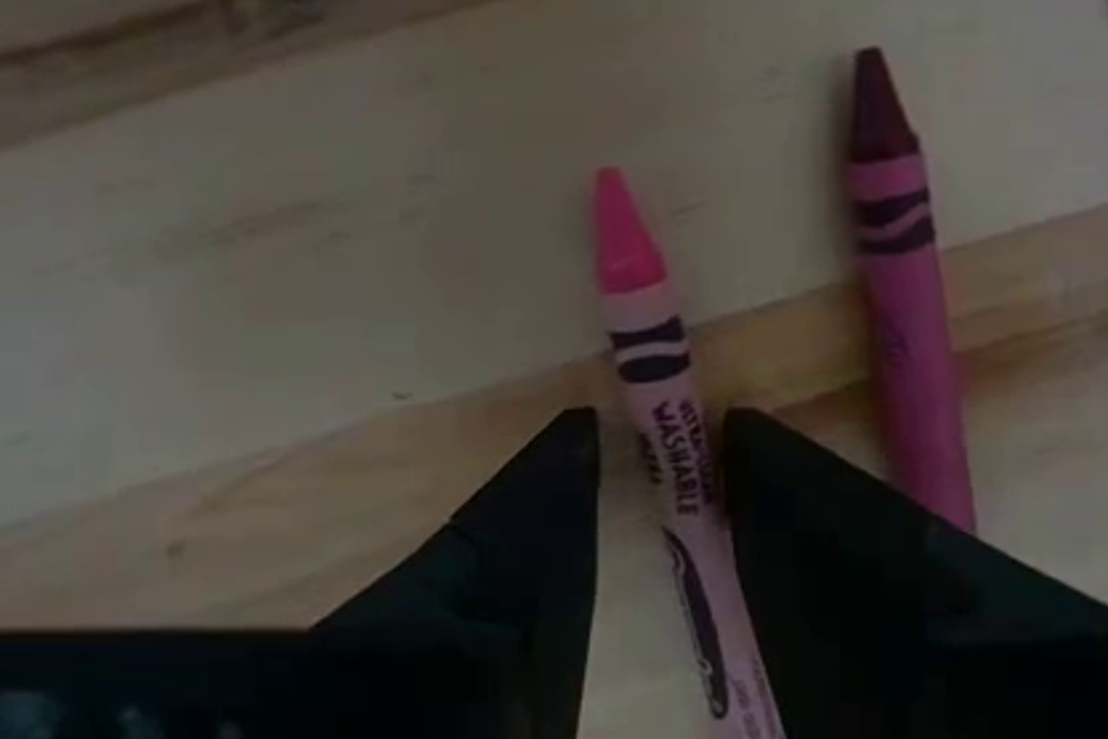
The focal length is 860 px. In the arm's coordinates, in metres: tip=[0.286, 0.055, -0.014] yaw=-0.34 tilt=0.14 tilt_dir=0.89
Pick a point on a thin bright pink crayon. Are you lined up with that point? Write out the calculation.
Thin bright pink crayon: pixel (654, 421)
Where the gripper would land: (670, 444)
Error right in the image: about -0.003 m
Error up in the image: about 0.005 m
Image right, in the arm's axes = (cos(yaw), sin(yaw)) = (cos(-0.34), sin(-0.34)) = (0.943, -0.333)
Image up, in the arm's axes = (-sin(yaw), cos(yaw)) = (0.333, 0.943)
Move = error right * image right + error up * image up = -0.003 * (0.943, -0.333) + 0.005 * (0.333, 0.943) = (-0.001, 0.006) m
Target = tip + move = (0.286, 0.055) + (-0.001, 0.006) = (0.285, 0.061) m
Distance to move = sqrt((-0.001)^2 + 0.006^2) = 0.006 m
Lined up (within 0.02 m)? 0.006 < 0.02, so yes
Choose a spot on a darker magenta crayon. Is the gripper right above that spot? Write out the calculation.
Darker magenta crayon: pixel (904, 299)
Where the gripper would land: (670, 444)
Error right in the image: about 0.026 m
Error up in the image: about 0.021 m
Image right, in the arm's axes = (cos(yaw), sin(yaw)) = (cos(-0.34), sin(-0.34)) = (0.943, -0.333)
Image up, in the arm's axes = (-sin(yaw), cos(yaw)) = (0.333, 0.943)
Move = error right * image right + error up * image up = 0.026 * (0.943, -0.333) + 0.021 * (0.333, 0.943) = (0.032, 0.011) m
Target = tip + move = (0.286, 0.055) + (0.032, 0.011) = (0.318, 0.066) m
Distance to move = sqrt(0.032^2 + 0.011^2) = 0.034 m
Lined up (within 0.02 m)? 0.034 >= 0.02, so no
